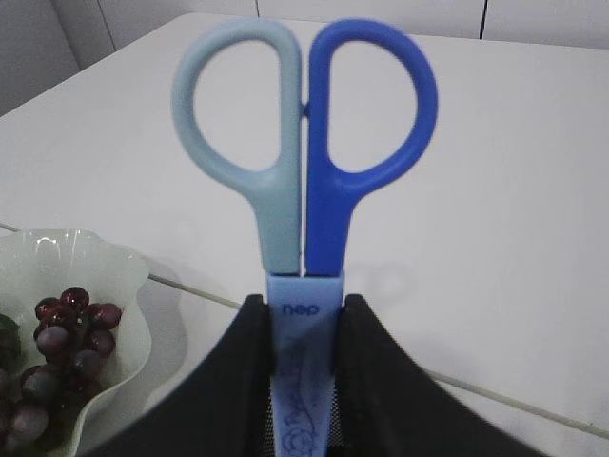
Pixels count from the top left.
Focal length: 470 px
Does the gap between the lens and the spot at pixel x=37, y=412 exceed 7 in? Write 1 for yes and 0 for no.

1

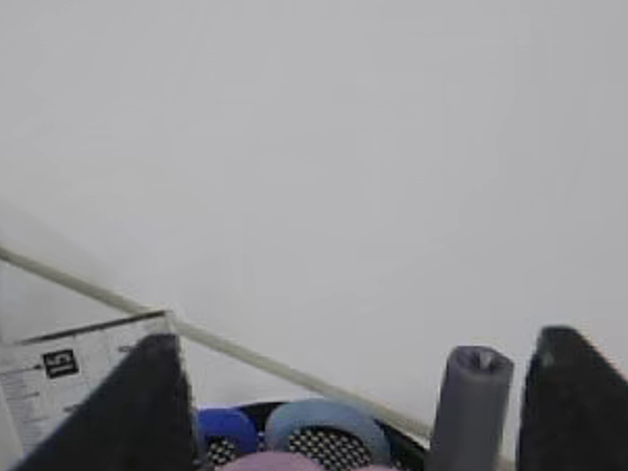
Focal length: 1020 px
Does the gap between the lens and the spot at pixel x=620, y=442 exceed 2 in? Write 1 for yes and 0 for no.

1

